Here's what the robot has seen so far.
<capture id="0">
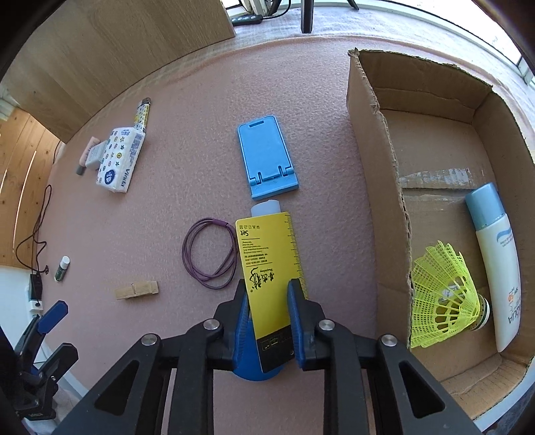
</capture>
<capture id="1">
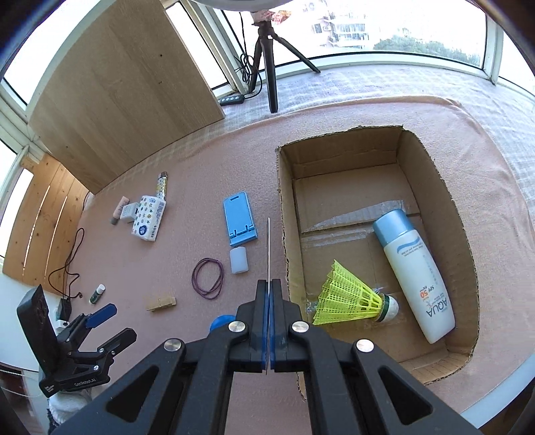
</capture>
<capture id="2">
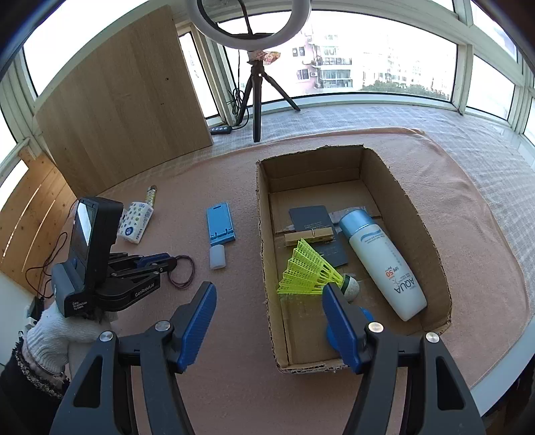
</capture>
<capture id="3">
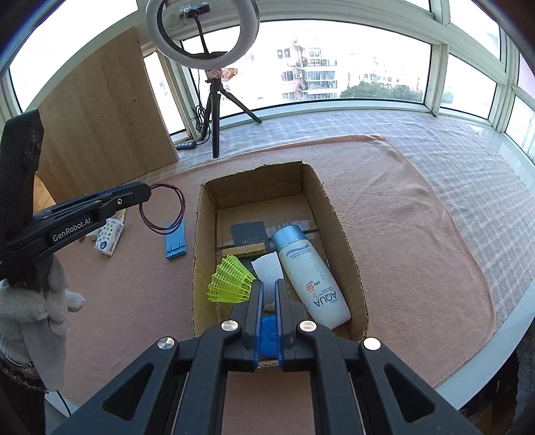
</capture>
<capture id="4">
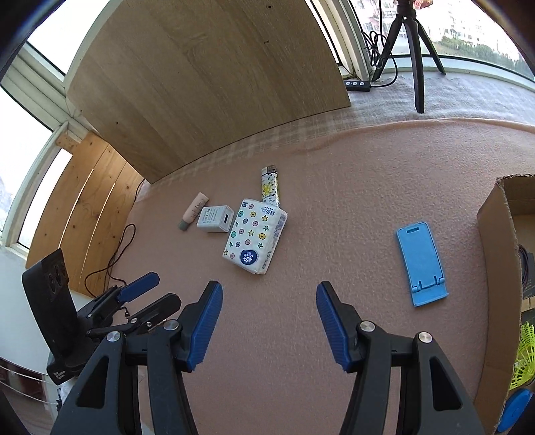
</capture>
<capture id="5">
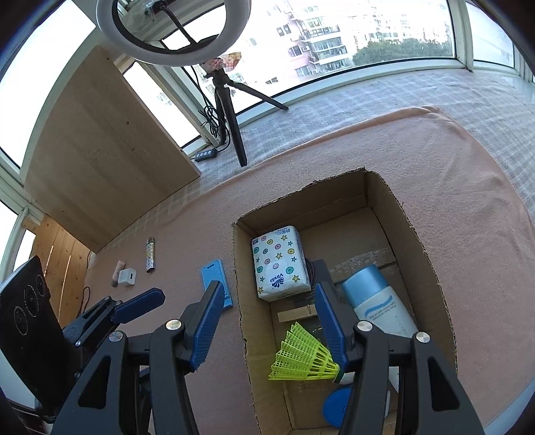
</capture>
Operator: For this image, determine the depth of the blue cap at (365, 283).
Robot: I'd estimate 7.0 inches.
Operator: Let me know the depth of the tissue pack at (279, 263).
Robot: About 8.5 inches.
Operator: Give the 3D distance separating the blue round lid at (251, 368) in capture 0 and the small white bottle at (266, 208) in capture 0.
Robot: Best guess: 4.5 inches.
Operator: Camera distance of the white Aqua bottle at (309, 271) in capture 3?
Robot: Maybe 9.1 inches.
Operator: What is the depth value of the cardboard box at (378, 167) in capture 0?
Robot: Maybe 3.9 inches.
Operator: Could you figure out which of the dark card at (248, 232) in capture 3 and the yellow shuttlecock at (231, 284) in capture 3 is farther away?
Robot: The dark card is the farther one.
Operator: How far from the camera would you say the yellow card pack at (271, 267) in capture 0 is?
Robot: Approximately 4.6 inches.
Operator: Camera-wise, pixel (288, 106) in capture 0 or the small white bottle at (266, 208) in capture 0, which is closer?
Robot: I'd say the small white bottle at (266, 208) in capture 0.
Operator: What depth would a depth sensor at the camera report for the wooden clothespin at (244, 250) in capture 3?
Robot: The camera is 11.0 inches from the wooden clothespin at (244, 250) in capture 3.
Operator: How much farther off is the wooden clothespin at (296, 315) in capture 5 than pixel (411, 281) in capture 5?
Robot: By about 1.5 inches.
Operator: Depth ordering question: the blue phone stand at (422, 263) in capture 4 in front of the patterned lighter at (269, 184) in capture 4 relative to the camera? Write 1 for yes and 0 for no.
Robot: 1
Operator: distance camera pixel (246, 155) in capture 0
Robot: Its depth is about 6.4 inches.
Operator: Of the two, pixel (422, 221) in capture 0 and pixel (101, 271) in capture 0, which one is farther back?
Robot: Looks like pixel (101, 271) in capture 0.
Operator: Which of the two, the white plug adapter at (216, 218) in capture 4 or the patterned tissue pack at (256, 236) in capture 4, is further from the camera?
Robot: That's the white plug adapter.
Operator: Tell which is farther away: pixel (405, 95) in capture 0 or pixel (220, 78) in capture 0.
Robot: Pixel (220, 78) in capture 0, by depth.
